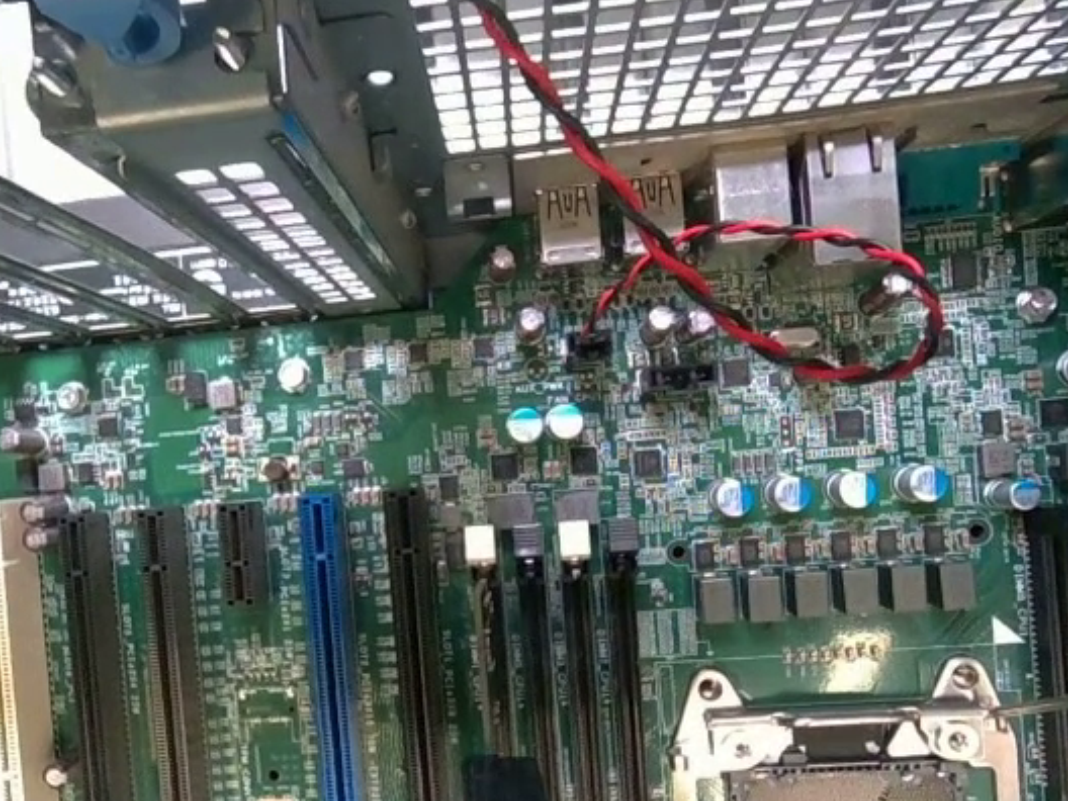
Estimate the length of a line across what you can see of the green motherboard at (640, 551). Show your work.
Actual span ≈ 23.6 cm
Endpoints: (43, 551), (1028, 551)
Span in pixels = 1028 - 43 = 985 px
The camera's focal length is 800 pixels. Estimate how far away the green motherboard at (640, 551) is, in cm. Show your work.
Depth = focal length * actual span / span in pixels = 800 * 23.6 / 985 = 19.2 cm
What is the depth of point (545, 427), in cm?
18.8
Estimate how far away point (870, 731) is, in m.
0.182
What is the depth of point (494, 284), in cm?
19.1
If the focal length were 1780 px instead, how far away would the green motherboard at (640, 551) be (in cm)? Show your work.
Depth = focal length * actual span / span in pixels = 1780 * 23.6 / 985 = 42.6 cm
